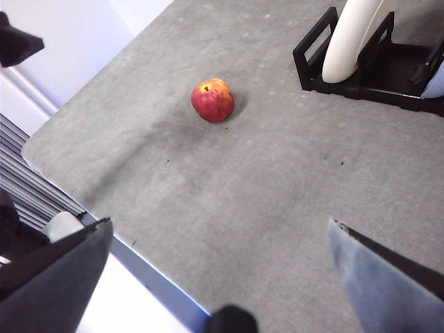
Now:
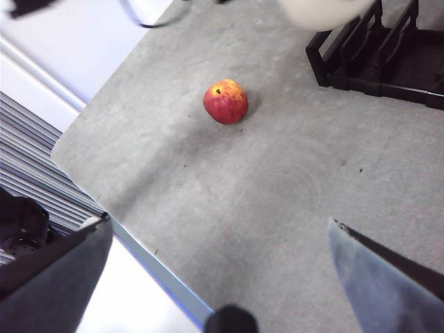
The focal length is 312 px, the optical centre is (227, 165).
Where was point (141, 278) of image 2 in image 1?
[116, 270]
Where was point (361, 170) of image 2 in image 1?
[342, 163]
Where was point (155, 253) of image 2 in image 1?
[132, 244]
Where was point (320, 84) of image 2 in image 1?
[303, 89]
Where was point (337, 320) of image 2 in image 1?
[321, 301]
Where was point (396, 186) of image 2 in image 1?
[375, 177]
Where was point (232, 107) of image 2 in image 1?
[220, 103]
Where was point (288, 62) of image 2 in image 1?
[273, 69]
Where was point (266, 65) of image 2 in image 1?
[252, 71]
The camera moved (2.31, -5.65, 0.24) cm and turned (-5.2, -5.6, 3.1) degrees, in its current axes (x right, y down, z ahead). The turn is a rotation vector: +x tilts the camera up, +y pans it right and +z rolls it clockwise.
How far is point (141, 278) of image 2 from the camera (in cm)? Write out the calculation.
In image 1: (116, 270)
Lens distortion: small
With the camera's turn undone = (116, 270) rotated by (5.2, 5.6, -3.1) degrees = (156, 242)
Disparity in y = 242 - 278 = -36 px
Pixels from centre = 242 - 165 = 77 px
Depth = (focal length * move down - pixels from centre * move ahead) / disparity = (312 * (-5.65) - 77 * 0.24) / (-36) = (-1762.8 - 18.48) / (-36) = -1781.28 / (-36) = 49.5 cm
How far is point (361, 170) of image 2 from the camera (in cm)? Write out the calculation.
In image 1: (342, 163)
Lens distortion: small
With the camera's turn undone = (342, 163) rotated by (5.2, 5.6, -3.1) degrees = (378, 126)
Disparity in y = 126 - 170 = -44 px
Pixels from centre = 126 - 165 = -39 px
Depth = (focal length * move down - pixels from centre * move ahead) / disparity = (312 * (-5.65) - (-39) * 0.24) / (-44) = (-1762.8 - (-9.36)) / (-44) = -1753.44 / (-44) = 39.9 cm
